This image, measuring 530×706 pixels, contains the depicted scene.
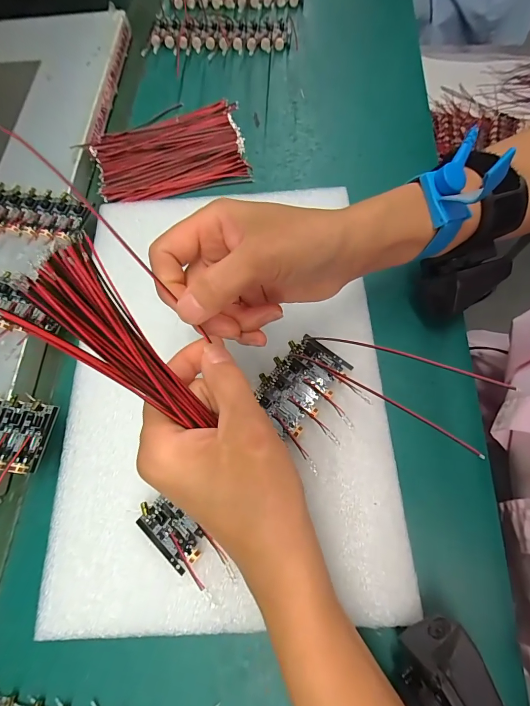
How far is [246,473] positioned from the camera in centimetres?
13.3

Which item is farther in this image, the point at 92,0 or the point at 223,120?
the point at 92,0

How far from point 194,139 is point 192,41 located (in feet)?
0.57

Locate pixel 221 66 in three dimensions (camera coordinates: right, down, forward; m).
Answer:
(-0.049, -0.320, 0.386)

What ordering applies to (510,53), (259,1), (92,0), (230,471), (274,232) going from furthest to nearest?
1. (510,53)
2. (92,0)
3. (259,1)
4. (274,232)
5. (230,471)

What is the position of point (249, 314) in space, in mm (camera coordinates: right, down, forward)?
(-8, -21, 184)

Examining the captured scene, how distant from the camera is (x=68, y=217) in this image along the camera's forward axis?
0.943ft

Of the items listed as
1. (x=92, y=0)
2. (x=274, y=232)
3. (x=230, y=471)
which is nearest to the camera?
(x=230, y=471)

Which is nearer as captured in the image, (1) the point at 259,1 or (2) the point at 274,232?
(2) the point at 274,232

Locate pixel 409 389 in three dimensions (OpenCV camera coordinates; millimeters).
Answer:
(107, 27, 255)

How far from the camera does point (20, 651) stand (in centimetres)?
20.5

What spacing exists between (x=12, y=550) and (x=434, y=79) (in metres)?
1.02

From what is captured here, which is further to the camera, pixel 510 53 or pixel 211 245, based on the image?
pixel 510 53

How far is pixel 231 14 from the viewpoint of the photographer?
16.24 inches

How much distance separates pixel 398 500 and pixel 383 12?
589mm

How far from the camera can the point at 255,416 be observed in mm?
142

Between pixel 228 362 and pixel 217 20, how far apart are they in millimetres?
472

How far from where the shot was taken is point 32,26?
16.16 inches

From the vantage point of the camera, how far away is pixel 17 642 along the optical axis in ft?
0.68

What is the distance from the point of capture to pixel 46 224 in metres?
0.29

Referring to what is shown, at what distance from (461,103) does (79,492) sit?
883mm

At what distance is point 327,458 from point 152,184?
0.936 feet

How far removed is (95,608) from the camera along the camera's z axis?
0.20 m
